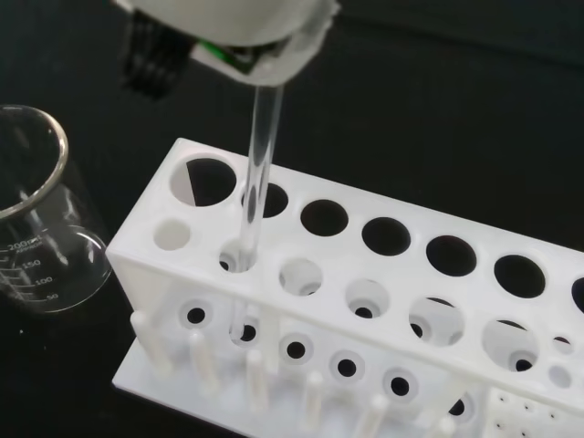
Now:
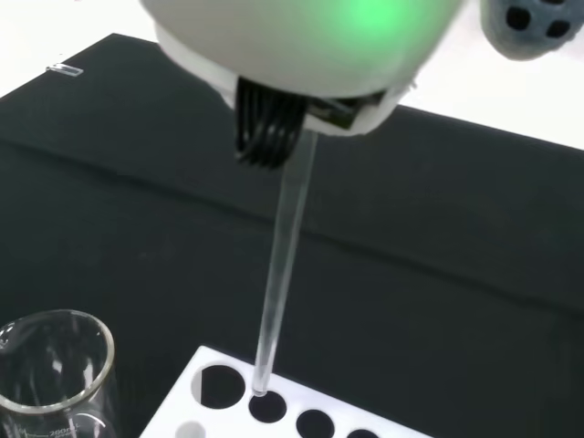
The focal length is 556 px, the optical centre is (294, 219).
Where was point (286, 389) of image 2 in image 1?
[286, 179]
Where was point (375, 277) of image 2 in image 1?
[401, 58]
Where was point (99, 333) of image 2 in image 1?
[51, 130]
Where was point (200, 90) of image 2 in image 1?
out of view
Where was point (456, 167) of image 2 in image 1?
out of view
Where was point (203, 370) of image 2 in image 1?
[188, 163]
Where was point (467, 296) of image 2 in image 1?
[515, 70]
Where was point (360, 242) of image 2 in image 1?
[383, 18]
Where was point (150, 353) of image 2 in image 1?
[140, 161]
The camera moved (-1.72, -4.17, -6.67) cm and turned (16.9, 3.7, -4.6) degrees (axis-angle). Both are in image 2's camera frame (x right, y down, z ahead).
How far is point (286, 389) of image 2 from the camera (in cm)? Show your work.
In image 1: (286, 179)
Lens distortion: small
Without the rotation = (286, 179) rotated by (-16.9, -3.7, 4.6) degrees = (246, 343)
Parallax in y = 343 - 389 = -46 px
Pixels from centre = 343 - 219 = 124 px
Depth = (focal length · move down - pixels from centre · move ahead) / parallax = (556 · (-4.17) - 124 · (-6.67)) / (-46) = (-2318.52 - (-827.08)) / (-46) = -1491.44 / (-46) = 32.4 cm
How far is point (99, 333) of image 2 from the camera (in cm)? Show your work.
In image 1: (51, 130)
Lens distortion: small
Without the rotation = (51, 130) rotated by (-16.9, -3.7, 4.6) degrees = (11, 274)
Parallax in x = 11 - 99 = -88 px
Pixels from centre = 11 - 294 = -283 px
Depth = (focal length · move right - pixels from centre · move ahead) / parallax = (556 · (-1.72) - (-283) · (-6.67)) / (-88) = (-956.32 - 1887.61) / (-88) = -2843.93 / (-88) = 32.3 cm
